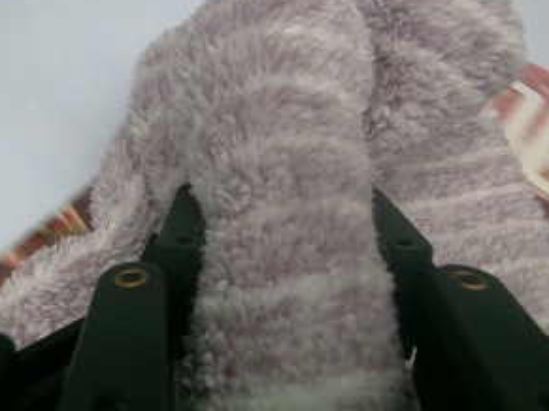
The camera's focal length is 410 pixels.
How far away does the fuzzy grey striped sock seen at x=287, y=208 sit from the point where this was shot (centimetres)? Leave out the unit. 6.8
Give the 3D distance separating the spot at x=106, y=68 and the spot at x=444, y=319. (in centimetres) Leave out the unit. 13.7
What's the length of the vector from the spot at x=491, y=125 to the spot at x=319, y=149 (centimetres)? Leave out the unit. 6.4
